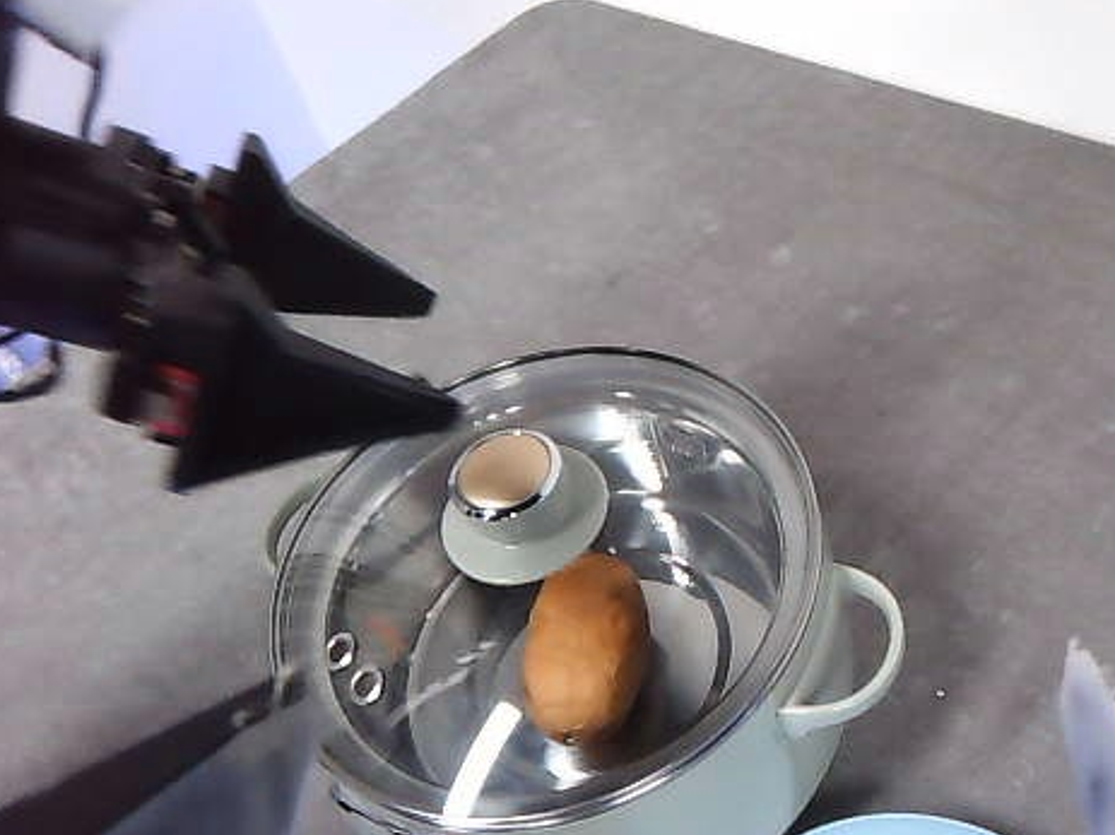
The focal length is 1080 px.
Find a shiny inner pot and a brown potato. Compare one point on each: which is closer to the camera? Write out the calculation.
Shiny inner pot: pixel (408, 648), depth ≈ 54.3 cm
Brown potato: pixel (591, 643), depth ≈ 47.1 cm
Compare the depths: 47.1 < 54.3
Answer: brown potato
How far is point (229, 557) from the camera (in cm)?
67.7
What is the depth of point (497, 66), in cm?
97.9
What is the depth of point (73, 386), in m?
0.80
